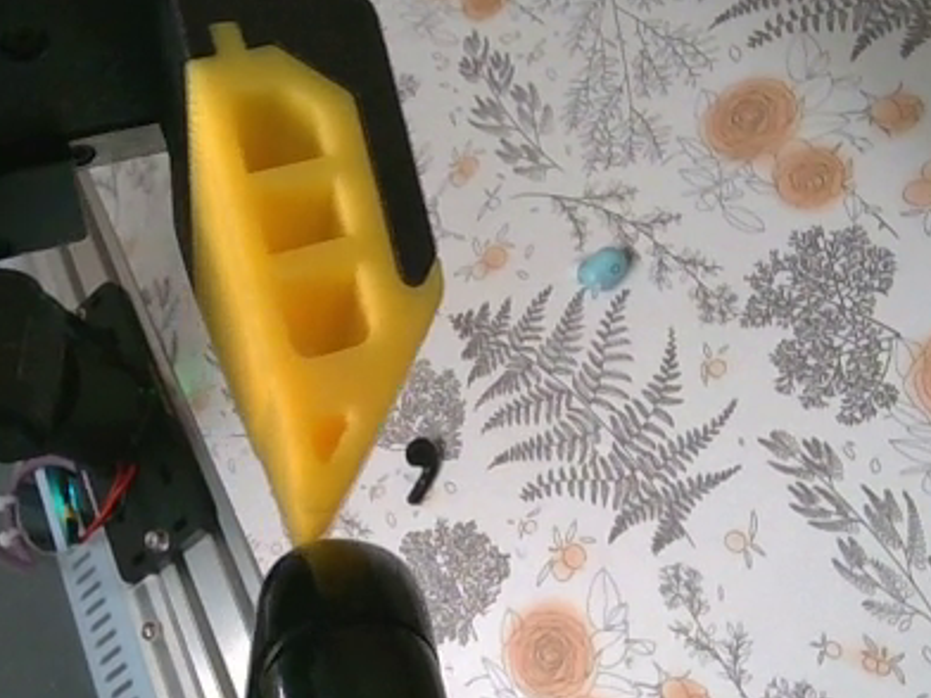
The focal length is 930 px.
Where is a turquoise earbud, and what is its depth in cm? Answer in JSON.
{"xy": [604, 267], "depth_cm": 41.5}
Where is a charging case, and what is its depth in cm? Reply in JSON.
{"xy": [338, 651], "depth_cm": 9.0}
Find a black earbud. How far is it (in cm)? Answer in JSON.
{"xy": [426, 471], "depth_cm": 45.0}
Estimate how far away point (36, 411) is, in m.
0.474
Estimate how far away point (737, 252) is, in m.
0.399
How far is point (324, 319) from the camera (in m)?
0.118
